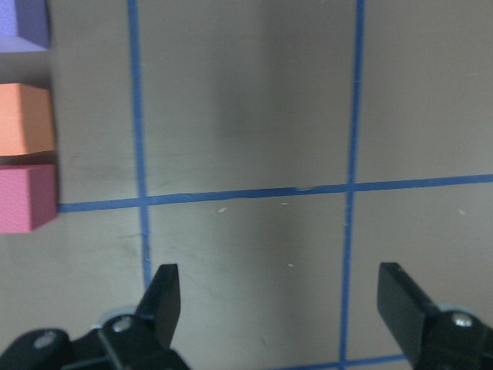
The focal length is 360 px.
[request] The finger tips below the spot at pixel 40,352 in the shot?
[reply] no
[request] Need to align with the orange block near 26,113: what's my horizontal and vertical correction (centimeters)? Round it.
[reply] left by 22 centimetres, then up by 7 centimetres
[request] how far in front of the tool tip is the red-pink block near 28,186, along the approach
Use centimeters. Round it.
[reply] 17 centimetres
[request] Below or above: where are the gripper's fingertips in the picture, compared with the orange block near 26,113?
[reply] below
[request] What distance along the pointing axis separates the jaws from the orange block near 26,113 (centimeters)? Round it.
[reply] 18 centimetres
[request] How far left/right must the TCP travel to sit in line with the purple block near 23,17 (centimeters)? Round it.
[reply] left by 21 centimetres
